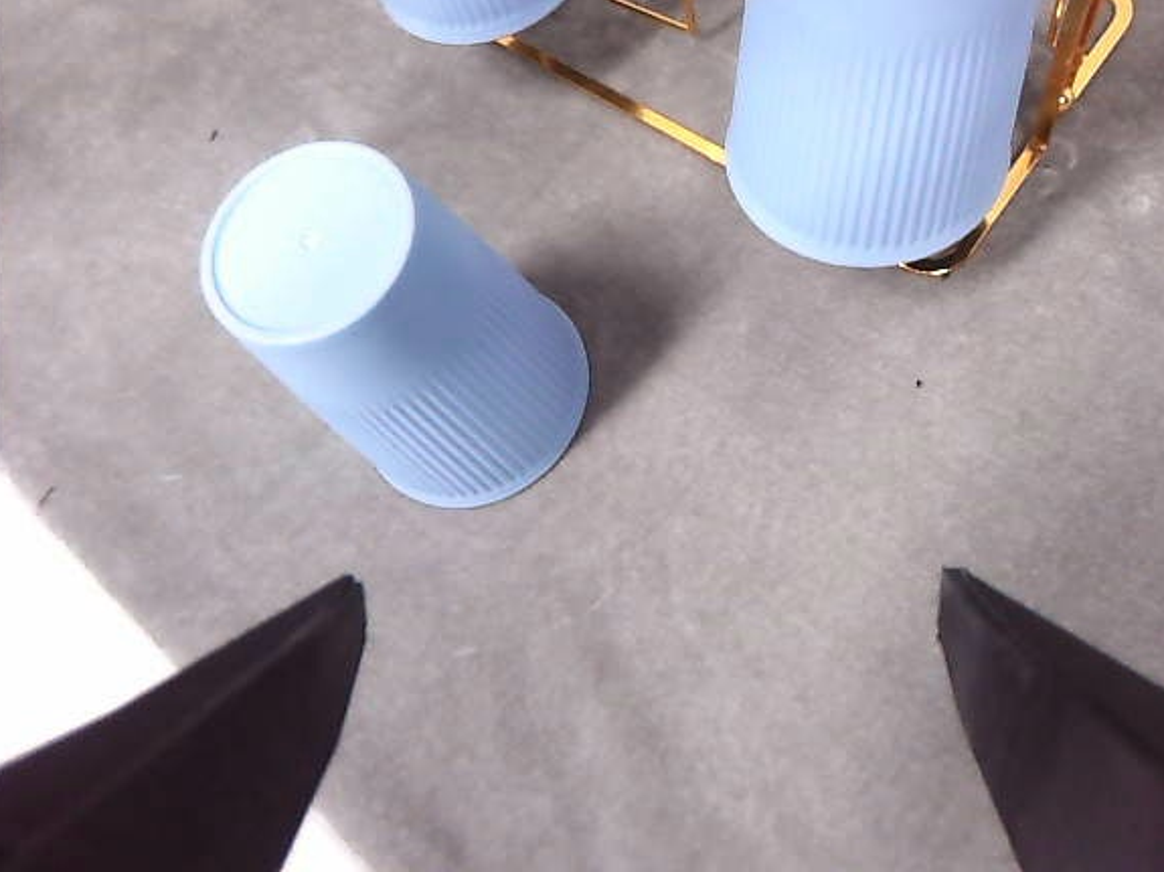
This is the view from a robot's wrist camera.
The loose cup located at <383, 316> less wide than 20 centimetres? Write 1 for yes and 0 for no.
1

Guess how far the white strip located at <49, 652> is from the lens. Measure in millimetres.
315 millimetres.

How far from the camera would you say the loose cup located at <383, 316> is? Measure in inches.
8.5 inches.

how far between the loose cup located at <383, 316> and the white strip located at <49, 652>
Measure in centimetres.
20.5 centimetres.

